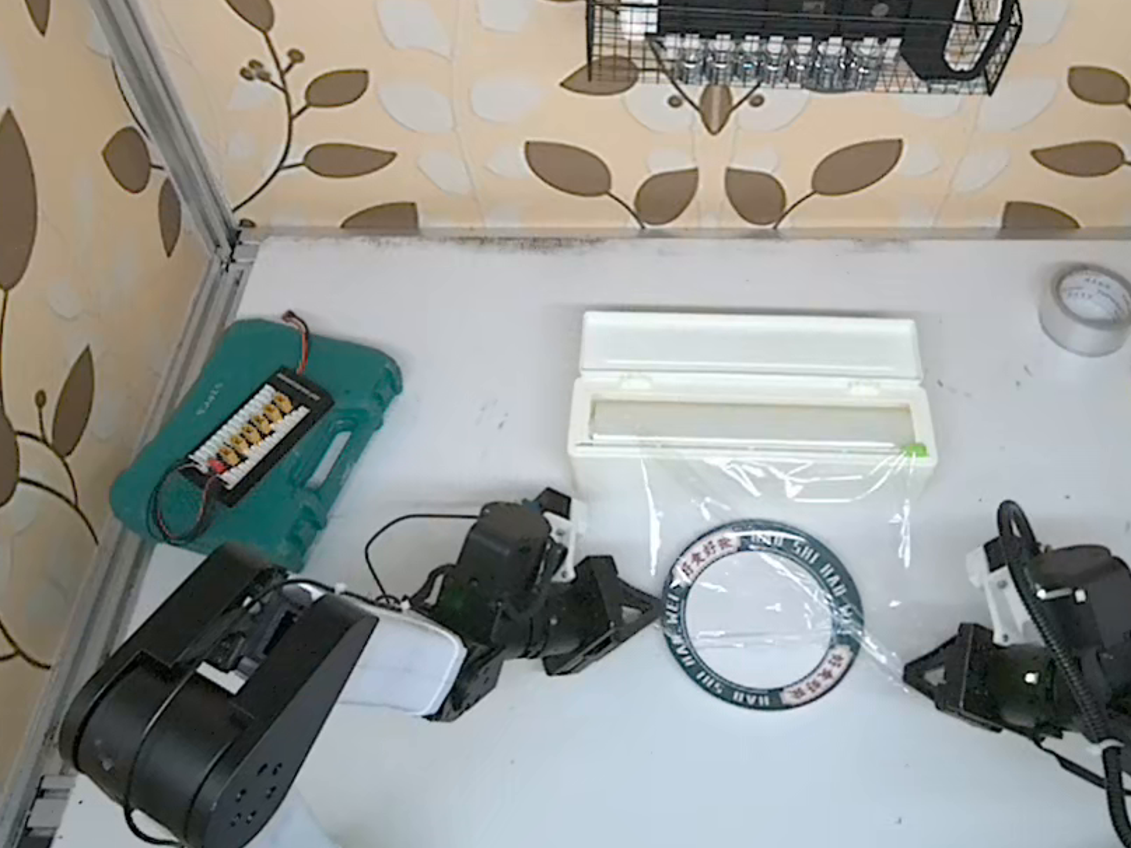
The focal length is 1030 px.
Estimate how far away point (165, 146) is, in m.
1.144
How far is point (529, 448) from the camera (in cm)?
103.2
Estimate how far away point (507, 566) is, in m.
0.747
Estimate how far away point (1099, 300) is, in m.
1.148
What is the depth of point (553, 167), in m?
1.189
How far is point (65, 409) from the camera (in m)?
0.955
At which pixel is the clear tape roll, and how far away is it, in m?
(1085, 309), 1.154 m
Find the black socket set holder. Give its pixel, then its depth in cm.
(944, 13), 85.6 cm
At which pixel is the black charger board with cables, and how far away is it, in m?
(237, 456), 0.960 m
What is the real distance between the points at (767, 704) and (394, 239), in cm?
69.3
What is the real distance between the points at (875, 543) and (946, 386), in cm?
23.4
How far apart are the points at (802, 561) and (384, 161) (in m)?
0.653
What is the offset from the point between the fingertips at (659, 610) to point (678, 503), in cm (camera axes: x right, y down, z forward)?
1.7, -9.2, 2.0
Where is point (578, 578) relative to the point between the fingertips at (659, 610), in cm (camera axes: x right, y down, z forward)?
-6.7, -4.4, -6.7
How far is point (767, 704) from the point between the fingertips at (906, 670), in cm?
11.9
